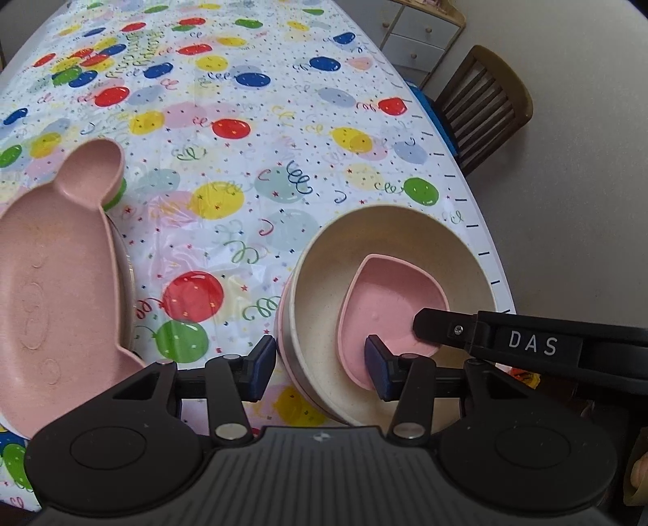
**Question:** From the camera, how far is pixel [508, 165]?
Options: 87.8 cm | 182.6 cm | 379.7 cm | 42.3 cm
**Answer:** 87.8 cm

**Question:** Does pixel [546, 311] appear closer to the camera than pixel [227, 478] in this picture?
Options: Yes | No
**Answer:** No

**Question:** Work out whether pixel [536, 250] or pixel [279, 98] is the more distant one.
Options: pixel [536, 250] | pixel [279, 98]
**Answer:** pixel [536, 250]

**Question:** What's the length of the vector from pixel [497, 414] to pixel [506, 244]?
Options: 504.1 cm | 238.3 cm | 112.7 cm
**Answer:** 112.7 cm

